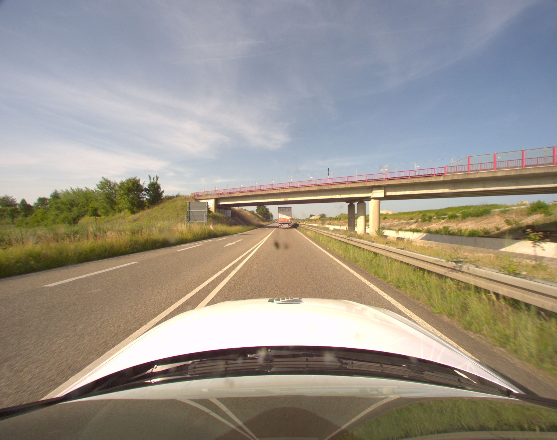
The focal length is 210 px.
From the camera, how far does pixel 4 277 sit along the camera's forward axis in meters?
6.33

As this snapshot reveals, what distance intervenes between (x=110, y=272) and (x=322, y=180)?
27.9 m

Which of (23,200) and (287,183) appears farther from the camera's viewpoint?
(23,200)

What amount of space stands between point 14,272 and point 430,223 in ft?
255

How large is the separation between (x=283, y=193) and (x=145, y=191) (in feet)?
93.9

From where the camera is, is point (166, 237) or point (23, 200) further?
point (23, 200)

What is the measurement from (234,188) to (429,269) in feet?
124

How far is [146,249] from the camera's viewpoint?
12.1 metres

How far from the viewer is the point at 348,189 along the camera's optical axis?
30.2 meters

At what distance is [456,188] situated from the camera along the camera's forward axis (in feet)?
78.9

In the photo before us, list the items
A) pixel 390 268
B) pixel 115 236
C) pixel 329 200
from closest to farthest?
1. pixel 390 268
2. pixel 115 236
3. pixel 329 200

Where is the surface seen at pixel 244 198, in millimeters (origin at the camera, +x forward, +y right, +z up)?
(40007, -7305, 3784)

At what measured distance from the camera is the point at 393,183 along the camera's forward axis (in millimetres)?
26182

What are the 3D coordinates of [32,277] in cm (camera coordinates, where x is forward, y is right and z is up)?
(611, -731, -171)

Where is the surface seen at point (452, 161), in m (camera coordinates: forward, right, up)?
(23.57, 19.21, 6.39)

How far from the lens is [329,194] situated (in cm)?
3159

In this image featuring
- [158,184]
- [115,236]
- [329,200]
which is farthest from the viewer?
[158,184]

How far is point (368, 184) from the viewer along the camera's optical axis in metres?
27.6

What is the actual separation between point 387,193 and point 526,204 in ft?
166

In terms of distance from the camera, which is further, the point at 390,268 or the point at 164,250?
the point at 164,250

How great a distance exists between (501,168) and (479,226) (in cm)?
3407

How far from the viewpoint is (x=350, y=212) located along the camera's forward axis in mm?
38365

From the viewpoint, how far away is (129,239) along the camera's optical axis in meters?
11.5
